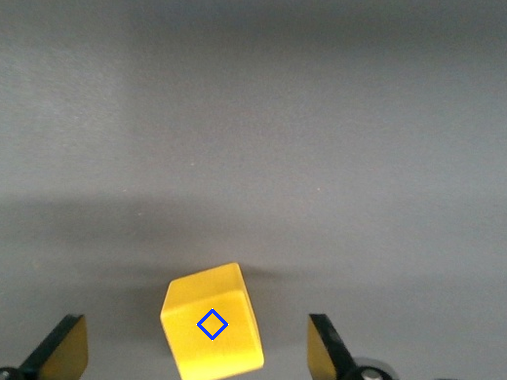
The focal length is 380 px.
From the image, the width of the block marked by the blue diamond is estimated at 5.0 centimetres.
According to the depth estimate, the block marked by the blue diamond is 20.8 centimetres from the camera.
